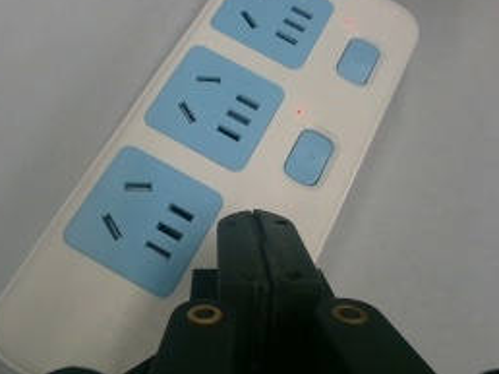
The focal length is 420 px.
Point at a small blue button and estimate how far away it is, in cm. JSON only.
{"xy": [310, 154], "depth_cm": 13.0}
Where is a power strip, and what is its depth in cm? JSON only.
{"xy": [244, 132], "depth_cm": 12.9}
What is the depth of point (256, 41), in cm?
13.9
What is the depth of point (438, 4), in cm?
19.1
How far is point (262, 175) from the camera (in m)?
0.126
